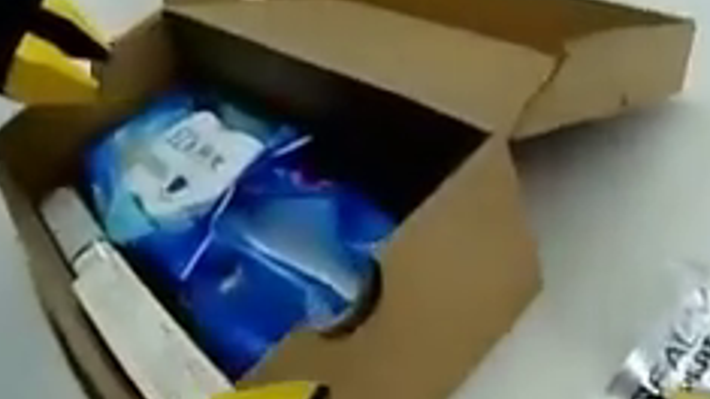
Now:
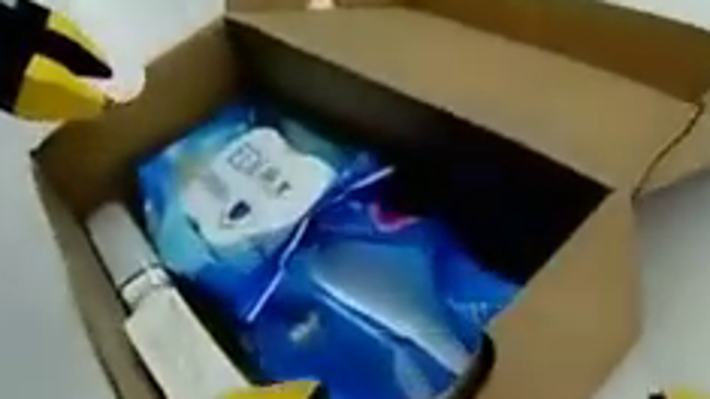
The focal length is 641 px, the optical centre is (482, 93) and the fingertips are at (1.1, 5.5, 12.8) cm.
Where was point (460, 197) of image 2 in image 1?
[369, 158]
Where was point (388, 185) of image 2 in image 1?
[307, 152]
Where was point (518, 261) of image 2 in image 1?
[408, 203]
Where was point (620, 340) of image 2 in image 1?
[522, 286]
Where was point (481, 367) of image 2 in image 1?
[372, 290]
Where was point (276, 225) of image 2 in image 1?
[210, 194]
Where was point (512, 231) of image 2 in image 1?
[408, 180]
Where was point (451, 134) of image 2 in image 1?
[362, 101]
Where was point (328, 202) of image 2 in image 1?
[254, 169]
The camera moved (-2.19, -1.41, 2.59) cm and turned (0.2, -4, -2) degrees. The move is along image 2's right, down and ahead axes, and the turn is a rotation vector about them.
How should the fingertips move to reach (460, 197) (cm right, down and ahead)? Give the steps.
Same point in image 1: (369, 158)
Lens distortion: small
Without the rotation = (369, 158) rotated by (-0.2, 4, 2) degrees = (412, 156)
Disparity in x = 412 - 460 = -48 px
Pixels from centre = 412 - 482 = -70 px
Depth = (focal length * move right - pixels from centre * move ahead) / disparity = (641 * (-2.19) - (-70) * 2.59) / (-48) = (-1403.79 - (-181.3)) / (-48) = -1222.49 / (-48) = 25.5 cm
Right of the camera = (x - centre x) * depth / focal length = (460 - 482) * 25.5 / 641 = -0.9 cm
Down from the camera = (y - centre y) * depth / focal length = (197 - 93) * 25.5 / 641 = 4.1 cm
From the fingertips = (right, down, depth) - fingertips = (-0.9, 4.1, 25.5) - (1.1, 5.5, 12.8) = (-2.0, -1.4, 12.7) cm
Between the fingers? no
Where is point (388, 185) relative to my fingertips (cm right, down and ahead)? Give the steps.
Same point in image 1: (307, 152)
Lens distortion: small
Without the rotation = (307, 152) rotated by (-0.2, 4, 2) degrees = (352, 148)
Disparity in y = 148 - 185 = -37 px
Pixels from centre = 148 - 93 = 55 px
Depth = (focal length * move down - pixels from centre * move ahead) / disparity = (641 * (-1.41) - 55 * 2.59) / (-37) = (-903.81 - 142.45) / (-37) = -1046.26 / (-37) = 28.3 cm
Right of the camera = (x - centre x) * depth / focal length = (388 - 482) * 28.3 / 641 = -4.2 cm
Down from the camera = (y - centre y) * depth / focal length = (185 - 93) * 28.3 / 641 = 4.1 cm
From the fingertips = (right, down, depth) - fingertips = (-4.2, 4.1, 28.3) - (1.1, 5.5, 12.8) = (-5.3, -1.4, 15.5) cm
Between the fingers? no
